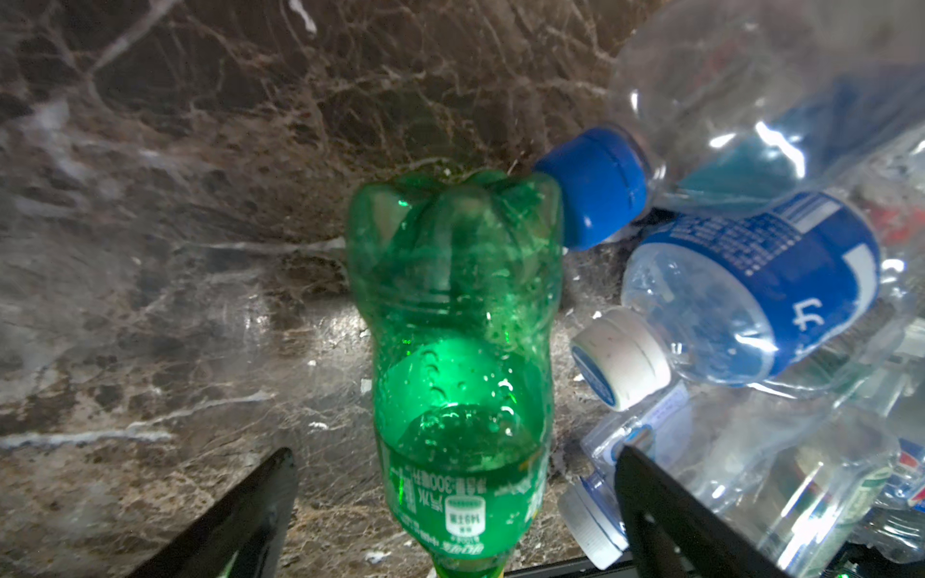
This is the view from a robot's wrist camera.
Mirror this picture across its horizontal midline: is the white cap near x=620, y=357 now right or left of centre?
Answer:
right
If I flick the white cap near x=620, y=357 sideways toward whichever left-or-right border of the image is farthest, does it go left or right?
Answer:
left
If a level laser beam moves downward across the image from its top, which of the blue cap near x=593, y=189 or the white cap near x=620, y=357 does it cross first?
Answer:
the blue cap
